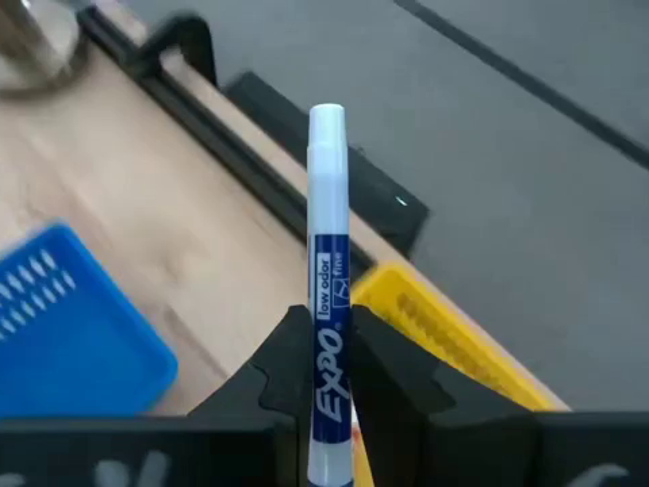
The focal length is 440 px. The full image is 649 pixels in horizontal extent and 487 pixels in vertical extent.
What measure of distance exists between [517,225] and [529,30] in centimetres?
92.4

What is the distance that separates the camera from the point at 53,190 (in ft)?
0.990

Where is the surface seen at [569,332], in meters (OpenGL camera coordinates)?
(0.661, -0.240, -1.239)

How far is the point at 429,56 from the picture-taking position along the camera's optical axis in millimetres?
1673

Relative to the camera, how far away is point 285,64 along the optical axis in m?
1.577

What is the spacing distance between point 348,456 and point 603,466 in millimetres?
66

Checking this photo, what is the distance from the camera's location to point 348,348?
0.098 metres

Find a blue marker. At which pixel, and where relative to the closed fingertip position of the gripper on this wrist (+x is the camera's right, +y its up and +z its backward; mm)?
(327, 271), offset (0, 13, 10)

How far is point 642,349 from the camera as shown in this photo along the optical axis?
4.066 feet

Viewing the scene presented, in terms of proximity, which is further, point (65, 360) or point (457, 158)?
point (457, 158)

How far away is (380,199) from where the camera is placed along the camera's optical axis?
76.8 centimetres

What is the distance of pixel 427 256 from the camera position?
4.250 ft

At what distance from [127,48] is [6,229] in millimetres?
172

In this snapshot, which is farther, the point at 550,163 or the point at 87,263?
the point at 550,163

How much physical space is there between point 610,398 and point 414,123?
3.175ft

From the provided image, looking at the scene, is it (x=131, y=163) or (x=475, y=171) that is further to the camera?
(x=475, y=171)

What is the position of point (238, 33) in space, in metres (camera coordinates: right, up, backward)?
(-0.325, 0.791, -1.624)

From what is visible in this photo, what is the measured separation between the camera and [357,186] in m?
0.777
